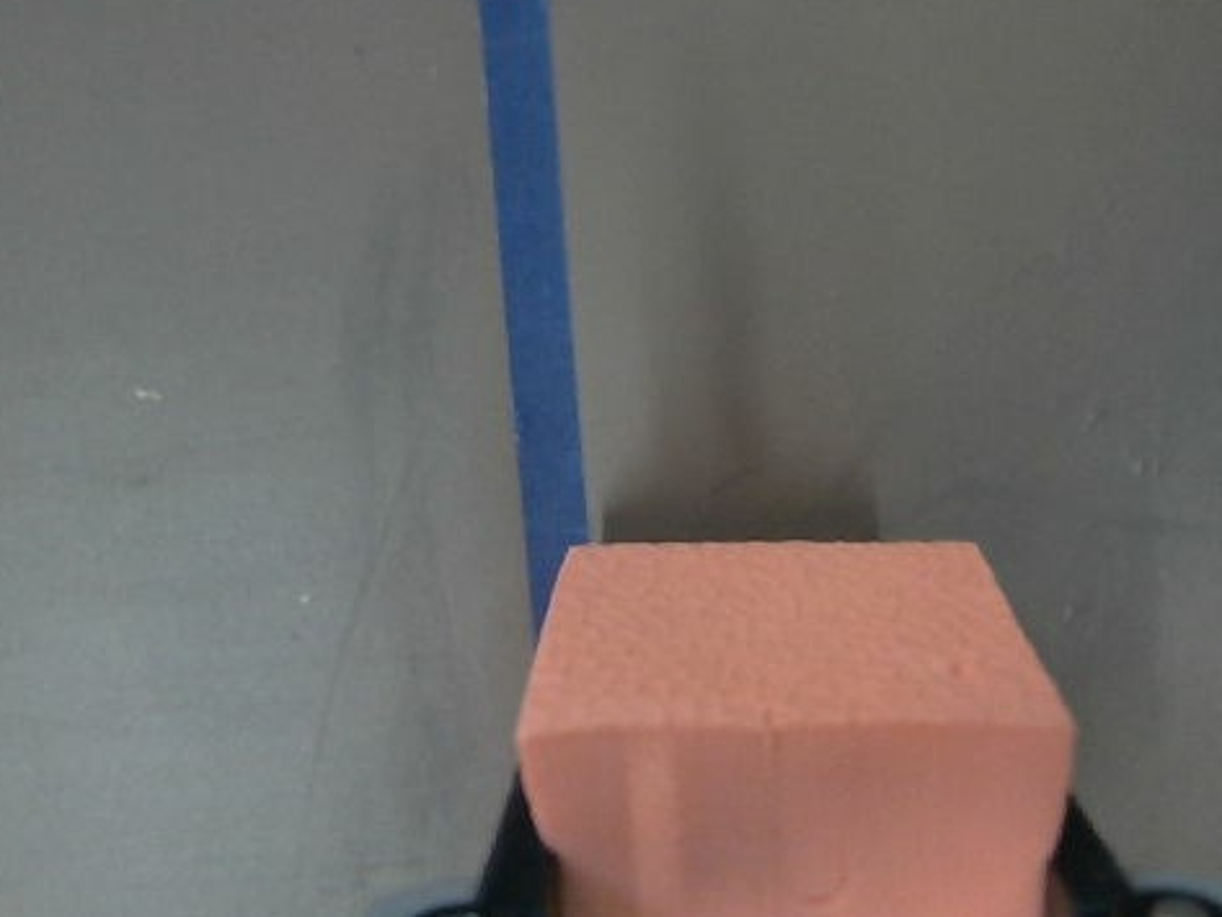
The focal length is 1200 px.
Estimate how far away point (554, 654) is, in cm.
13.7
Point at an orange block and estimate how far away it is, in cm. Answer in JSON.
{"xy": [797, 750], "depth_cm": 12.4}
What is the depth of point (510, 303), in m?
0.180
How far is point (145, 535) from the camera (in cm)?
18.4
